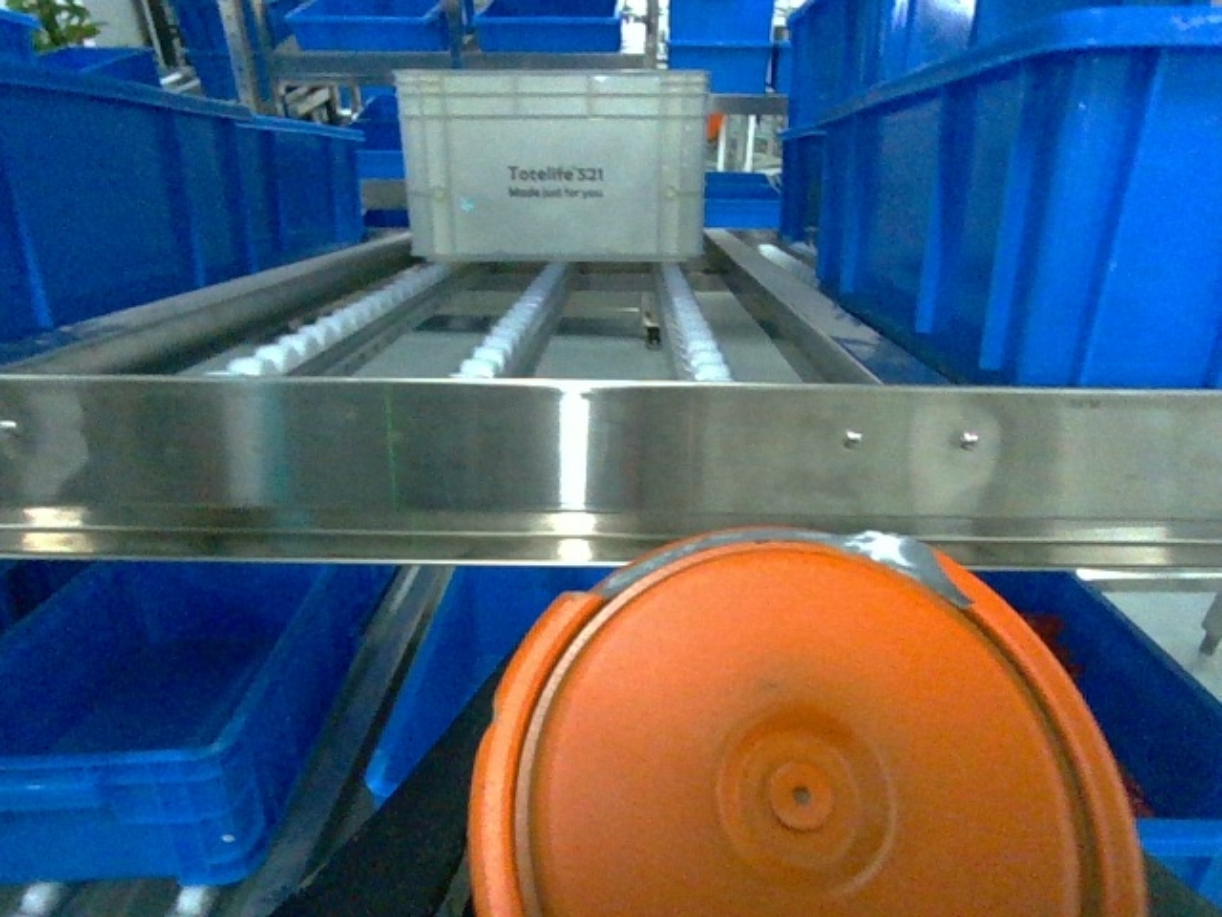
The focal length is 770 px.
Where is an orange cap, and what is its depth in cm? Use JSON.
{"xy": [800, 744], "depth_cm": 6.5}
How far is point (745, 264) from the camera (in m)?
0.796
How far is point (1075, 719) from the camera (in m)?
0.065
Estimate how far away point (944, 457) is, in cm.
36.5
